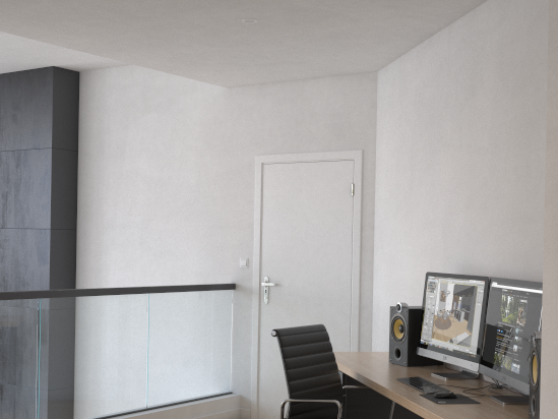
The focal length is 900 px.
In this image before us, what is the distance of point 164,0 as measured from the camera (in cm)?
483

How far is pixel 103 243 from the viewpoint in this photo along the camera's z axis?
26.9 feet

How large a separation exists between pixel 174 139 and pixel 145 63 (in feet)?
4.37

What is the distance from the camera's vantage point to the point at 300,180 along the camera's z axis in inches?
276

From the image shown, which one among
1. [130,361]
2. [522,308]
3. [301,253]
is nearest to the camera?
[522,308]

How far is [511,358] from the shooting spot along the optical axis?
12.8 ft

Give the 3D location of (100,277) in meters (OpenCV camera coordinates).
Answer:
(-1.64, 0.62, 8.21)

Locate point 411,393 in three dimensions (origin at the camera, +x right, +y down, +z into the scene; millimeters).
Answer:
(606, 842, 4109)

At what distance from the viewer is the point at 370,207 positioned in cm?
664

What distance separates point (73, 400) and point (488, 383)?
2829 mm

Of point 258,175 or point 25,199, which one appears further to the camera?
point 25,199

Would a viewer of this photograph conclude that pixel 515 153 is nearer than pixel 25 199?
Yes

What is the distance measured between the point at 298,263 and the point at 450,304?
95.0 inches

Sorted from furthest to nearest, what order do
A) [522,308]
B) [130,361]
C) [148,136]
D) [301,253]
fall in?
1. [148,136]
2. [301,253]
3. [130,361]
4. [522,308]

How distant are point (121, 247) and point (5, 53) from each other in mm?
1933

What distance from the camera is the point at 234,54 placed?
20.2 feet

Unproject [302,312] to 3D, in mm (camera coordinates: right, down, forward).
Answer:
(180, 798, 6936)

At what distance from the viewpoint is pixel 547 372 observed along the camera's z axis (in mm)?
2672

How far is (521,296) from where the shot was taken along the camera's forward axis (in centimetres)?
389

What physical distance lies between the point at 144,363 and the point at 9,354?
122cm

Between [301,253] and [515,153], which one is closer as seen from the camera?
[515,153]

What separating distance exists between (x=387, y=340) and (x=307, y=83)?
2101 mm

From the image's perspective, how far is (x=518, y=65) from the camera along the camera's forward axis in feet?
14.2
